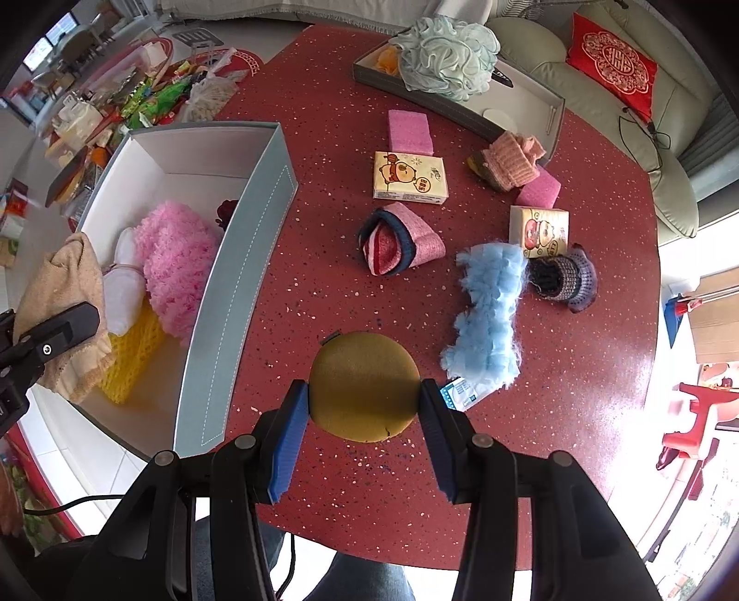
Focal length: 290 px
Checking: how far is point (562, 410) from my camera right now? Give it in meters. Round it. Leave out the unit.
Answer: 0.26
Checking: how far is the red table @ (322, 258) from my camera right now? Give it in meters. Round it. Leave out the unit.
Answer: 0.27
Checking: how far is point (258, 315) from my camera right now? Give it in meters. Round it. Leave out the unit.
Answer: 0.26
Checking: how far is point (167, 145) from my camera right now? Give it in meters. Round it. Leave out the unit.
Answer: 0.22
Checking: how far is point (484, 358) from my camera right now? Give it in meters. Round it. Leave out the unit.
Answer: 0.22
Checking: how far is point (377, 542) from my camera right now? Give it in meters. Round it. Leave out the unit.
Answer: 0.24
